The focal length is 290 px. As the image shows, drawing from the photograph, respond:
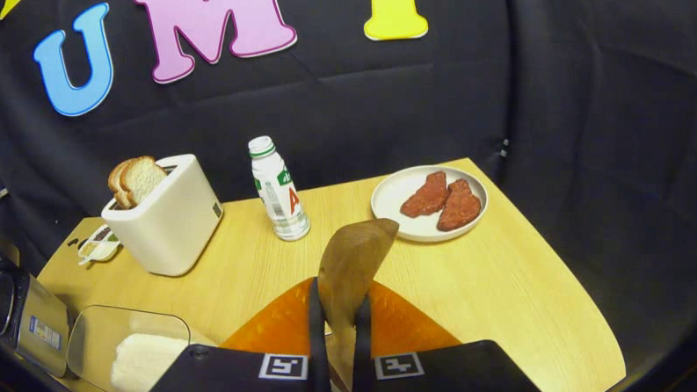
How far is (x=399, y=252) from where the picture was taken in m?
0.42

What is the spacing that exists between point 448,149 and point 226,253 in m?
0.65

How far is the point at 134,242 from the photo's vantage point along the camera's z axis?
364 millimetres

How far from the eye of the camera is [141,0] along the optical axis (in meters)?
0.37

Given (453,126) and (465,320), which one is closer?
(465,320)

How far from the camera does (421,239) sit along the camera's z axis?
41.1 cm

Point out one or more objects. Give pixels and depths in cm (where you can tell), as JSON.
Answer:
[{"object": "wooden spoon", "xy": [353, 258], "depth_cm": 11.1}, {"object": "plate", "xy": [428, 201], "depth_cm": 48.6}, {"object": "rice cooker", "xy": [28, 320]}, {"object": "small bottle", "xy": [279, 188], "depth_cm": 42.9}, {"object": "wooden table", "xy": [503, 289], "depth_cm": 31.2}, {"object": "white toaster", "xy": [164, 214], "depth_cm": 39.0}]

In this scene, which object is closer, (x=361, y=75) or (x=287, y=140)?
(x=361, y=75)

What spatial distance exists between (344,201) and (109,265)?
563mm

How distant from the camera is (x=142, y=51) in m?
0.46

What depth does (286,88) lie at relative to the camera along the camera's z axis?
1.960ft

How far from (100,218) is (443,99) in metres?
1.08

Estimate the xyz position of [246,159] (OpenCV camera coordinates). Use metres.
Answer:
(-0.259, -0.100, 0.682)

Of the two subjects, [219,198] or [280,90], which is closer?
[280,90]

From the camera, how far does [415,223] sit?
461 millimetres

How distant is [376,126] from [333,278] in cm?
63.2

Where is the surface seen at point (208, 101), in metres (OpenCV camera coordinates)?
(-0.333, -0.244, 0.577)

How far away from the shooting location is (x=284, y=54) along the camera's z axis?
1.801 ft
